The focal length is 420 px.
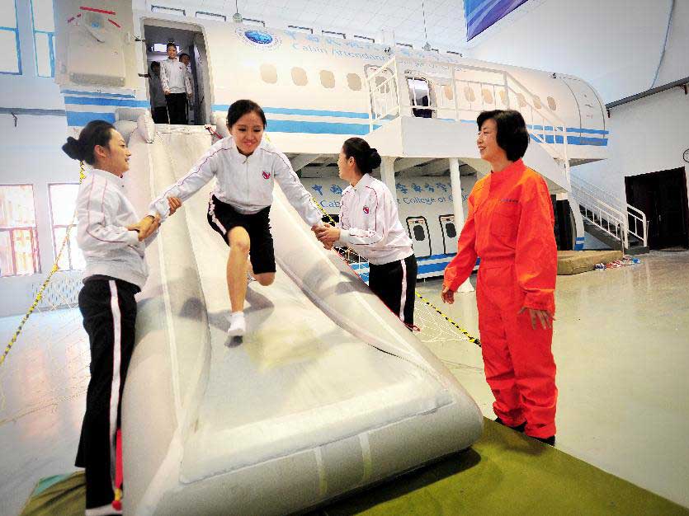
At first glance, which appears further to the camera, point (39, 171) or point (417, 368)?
point (39, 171)

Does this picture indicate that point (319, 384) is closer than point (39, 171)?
Yes

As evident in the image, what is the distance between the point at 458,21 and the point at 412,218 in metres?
8.29

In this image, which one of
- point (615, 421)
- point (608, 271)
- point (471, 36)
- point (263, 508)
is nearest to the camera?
point (263, 508)

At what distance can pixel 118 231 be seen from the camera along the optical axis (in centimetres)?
174

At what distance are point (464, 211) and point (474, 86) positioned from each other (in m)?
2.81

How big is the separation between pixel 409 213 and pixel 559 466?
777 cm

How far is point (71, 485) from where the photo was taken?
6.17 feet

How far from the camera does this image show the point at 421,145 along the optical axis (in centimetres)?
647

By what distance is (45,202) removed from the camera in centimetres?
1075

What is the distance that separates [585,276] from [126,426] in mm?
7992

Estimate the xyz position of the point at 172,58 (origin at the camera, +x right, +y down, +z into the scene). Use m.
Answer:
(-2.31, -2.68, 5.64)

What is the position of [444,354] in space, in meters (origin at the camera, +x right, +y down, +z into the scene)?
(0.85, 0.82, 3.57)

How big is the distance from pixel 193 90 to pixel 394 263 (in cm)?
578

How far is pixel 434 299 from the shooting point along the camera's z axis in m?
6.49

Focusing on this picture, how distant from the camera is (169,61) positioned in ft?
18.3

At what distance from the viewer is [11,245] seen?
1059 cm

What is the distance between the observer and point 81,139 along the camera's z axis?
1.84m

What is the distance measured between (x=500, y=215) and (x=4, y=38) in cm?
1351

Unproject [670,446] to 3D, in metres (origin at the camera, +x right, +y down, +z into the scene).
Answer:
(1.43, 0.83, 1.84)

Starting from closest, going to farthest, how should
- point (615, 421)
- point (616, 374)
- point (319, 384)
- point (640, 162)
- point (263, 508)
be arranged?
point (263, 508), point (319, 384), point (615, 421), point (616, 374), point (640, 162)

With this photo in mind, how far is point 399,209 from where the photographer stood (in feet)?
29.7

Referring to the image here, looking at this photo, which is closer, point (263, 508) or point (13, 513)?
point (263, 508)
